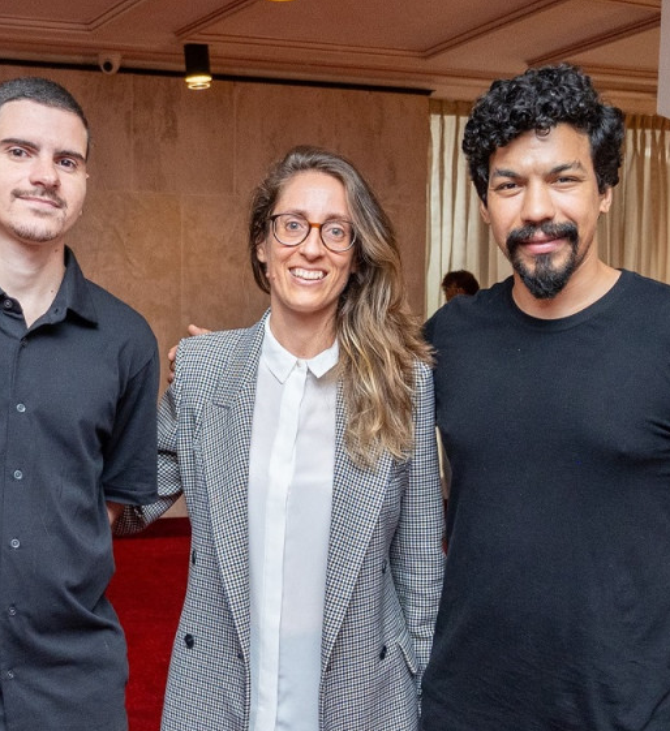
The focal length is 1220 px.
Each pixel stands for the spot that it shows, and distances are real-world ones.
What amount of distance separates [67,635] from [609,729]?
0.89m

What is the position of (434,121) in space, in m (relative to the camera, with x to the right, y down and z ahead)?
(0.84, -2.05, 10.44)

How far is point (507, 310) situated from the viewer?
6.87 ft

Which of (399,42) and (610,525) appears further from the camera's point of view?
(399,42)

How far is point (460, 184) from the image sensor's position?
1057 centimetres

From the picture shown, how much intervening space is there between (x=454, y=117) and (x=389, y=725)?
880cm

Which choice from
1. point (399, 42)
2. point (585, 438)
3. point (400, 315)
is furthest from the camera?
point (399, 42)

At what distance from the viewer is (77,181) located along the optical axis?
6.77ft

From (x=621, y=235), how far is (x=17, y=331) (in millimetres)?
9715

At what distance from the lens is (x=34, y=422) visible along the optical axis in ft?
6.45

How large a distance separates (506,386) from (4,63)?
305 inches

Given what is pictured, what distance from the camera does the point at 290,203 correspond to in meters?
2.22

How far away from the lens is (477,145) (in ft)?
6.80

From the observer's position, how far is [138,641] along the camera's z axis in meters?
5.93

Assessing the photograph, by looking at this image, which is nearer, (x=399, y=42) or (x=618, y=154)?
(x=618, y=154)

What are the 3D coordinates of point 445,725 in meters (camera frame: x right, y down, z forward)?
(0.19, 0.61, 2.05)

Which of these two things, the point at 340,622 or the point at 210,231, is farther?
the point at 210,231

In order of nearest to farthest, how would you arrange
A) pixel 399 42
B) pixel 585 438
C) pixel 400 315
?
pixel 585 438 → pixel 400 315 → pixel 399 42

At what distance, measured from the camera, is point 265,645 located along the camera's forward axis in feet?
7.00

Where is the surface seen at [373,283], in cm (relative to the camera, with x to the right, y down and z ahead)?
(7, -15, 228)

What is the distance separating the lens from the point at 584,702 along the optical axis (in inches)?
75.2

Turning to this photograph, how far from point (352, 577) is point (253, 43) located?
725cm

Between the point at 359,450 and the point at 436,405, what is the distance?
0.17 meters
